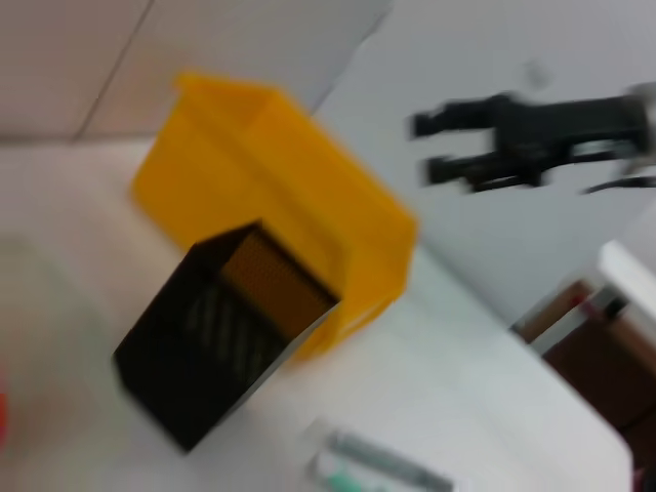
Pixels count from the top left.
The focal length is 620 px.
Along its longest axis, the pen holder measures 12.1 cm.
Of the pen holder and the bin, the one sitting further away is the bin.
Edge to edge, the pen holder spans 7.3 cm.
